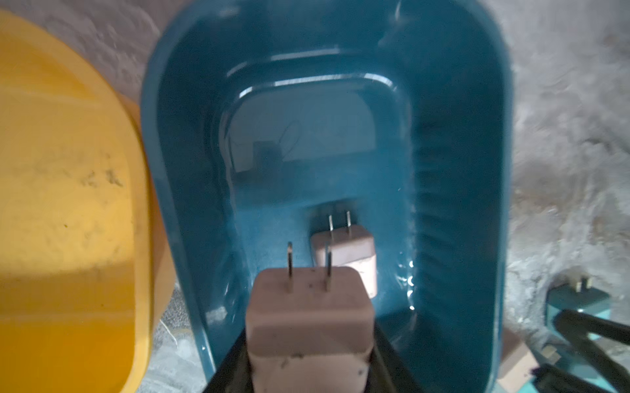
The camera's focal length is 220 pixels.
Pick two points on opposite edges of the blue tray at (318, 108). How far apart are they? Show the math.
Physical span: about 16.2 cm
Edge pixels: (158, 196), (508, 196)
Apparent span = 508 - 158 = 350 px
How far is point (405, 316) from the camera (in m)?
0.19
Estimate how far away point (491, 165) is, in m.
0.11
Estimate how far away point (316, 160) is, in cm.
15.9
